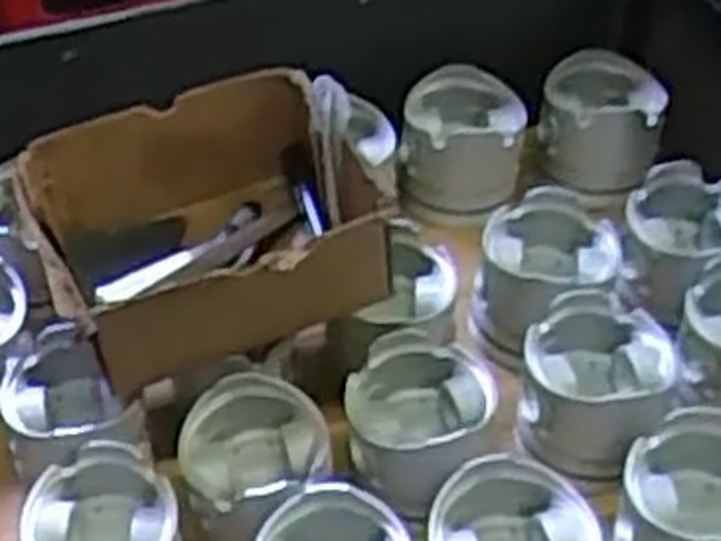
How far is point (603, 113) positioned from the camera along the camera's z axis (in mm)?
1026

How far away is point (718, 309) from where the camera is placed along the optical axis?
2.941 ft

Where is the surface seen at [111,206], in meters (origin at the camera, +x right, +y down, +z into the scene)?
(-0.175, -0.045, 0.906)

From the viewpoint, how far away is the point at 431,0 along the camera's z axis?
1.03 metres

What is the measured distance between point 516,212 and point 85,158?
30.8cm

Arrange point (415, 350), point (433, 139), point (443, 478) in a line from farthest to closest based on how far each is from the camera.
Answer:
point (433, 139), point (415, 350), point (443, 478)

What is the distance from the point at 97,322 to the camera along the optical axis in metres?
0.75

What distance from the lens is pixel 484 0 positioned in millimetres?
1039

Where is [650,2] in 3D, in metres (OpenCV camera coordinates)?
(0.221, -0.206, 1.025)

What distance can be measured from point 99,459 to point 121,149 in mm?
217

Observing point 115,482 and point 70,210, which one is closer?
point 115,482

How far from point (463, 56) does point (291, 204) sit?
0.25m

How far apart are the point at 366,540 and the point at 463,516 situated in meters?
0.06

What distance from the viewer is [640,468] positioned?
78.1 centimetres

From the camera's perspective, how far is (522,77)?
108.3 cm

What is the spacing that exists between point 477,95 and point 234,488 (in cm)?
42.6

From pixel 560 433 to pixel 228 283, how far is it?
23.5cm

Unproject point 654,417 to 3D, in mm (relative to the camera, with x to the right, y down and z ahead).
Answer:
(173, 87, 804)

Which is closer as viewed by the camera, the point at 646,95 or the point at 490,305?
the point at 490,305

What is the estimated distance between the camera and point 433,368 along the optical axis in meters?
0.86

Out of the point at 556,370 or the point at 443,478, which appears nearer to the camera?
the point at 443,478

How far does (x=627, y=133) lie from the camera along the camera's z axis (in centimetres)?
103.8

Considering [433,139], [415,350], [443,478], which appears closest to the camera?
[443,478]
